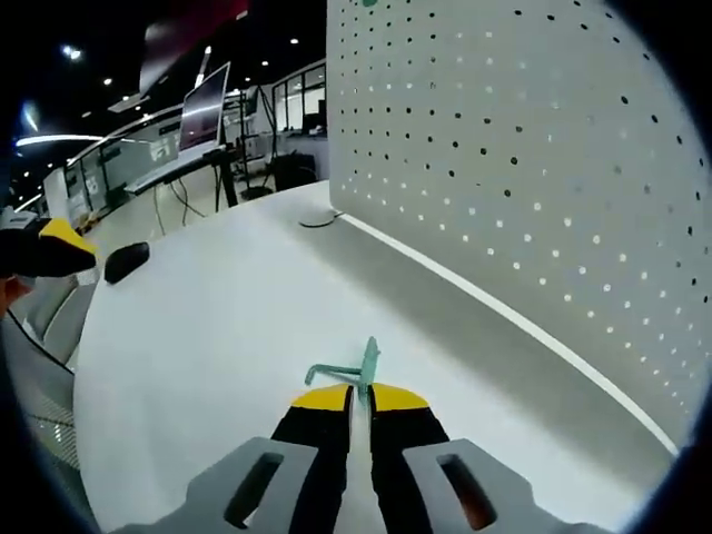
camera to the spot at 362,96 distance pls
20 cm.
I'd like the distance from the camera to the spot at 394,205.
24 cm.
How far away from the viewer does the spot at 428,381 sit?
14 cm.
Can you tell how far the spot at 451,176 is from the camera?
18 cm.
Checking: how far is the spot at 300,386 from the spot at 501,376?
14 cm.
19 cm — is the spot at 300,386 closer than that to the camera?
Yes.
